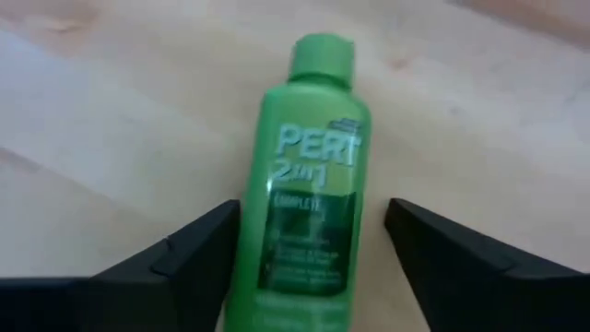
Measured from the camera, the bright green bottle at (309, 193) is 8 cm away.
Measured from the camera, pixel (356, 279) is 10 cm away.
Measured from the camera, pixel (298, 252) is 7 cm away.
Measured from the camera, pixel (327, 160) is 8 cm away.
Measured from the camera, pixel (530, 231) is 10 cm away.
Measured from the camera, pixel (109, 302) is 4 cm away.
